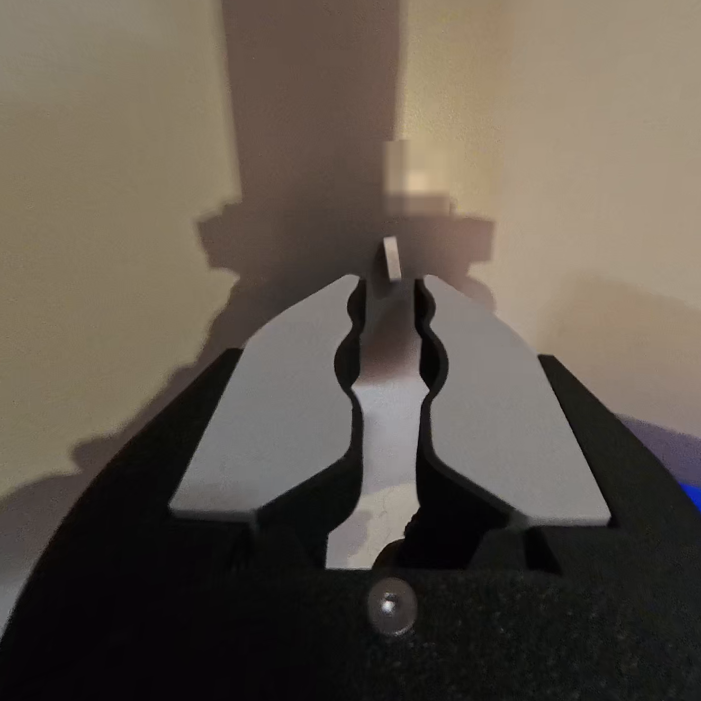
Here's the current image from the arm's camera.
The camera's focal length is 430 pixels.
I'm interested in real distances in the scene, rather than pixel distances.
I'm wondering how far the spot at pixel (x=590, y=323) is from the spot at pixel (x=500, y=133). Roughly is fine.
0.08 m
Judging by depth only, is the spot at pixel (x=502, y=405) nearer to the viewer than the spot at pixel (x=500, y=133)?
Yes
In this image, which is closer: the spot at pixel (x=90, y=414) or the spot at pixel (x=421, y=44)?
The spot at pixel (x=421, y=44)
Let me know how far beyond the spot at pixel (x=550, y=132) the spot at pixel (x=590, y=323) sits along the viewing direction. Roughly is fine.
0.04 m
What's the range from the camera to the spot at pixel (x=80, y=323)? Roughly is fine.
0.16 m
